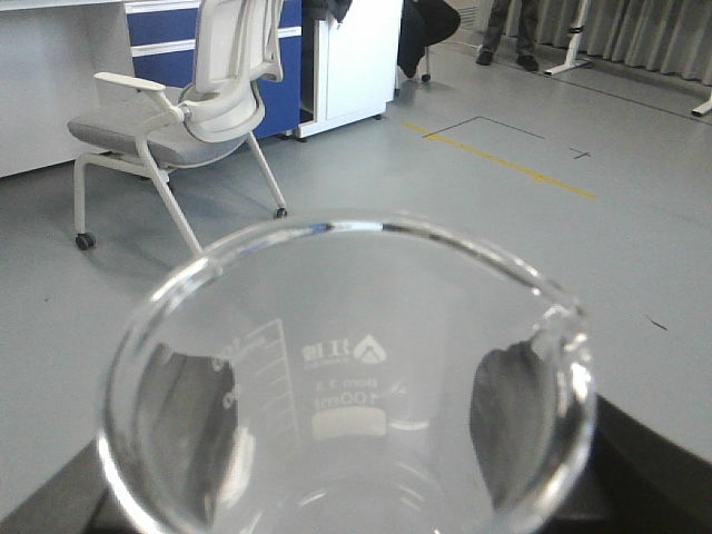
For this image, determine the depth of the spot at [214, 47].
approximately 1.44 metres
Who's farther from the camera here, the spot at [626, 329] or the spot at [126, 187]?
the spot at [126, 187]
depth check: the spot at [617, 497] vs the spot at [705, 236], which is farther
the spot at [705, 236]
I'm wondering how far the spot at [126, 187] is from the spot at [214, 47].
approximately 1.06 metres
how far away is the spot at [312, 397] from the camera in this shot
approximately 0.11 metres
Need depth of the spot at [91, 53] from the camera.
approximately 2.23 metres
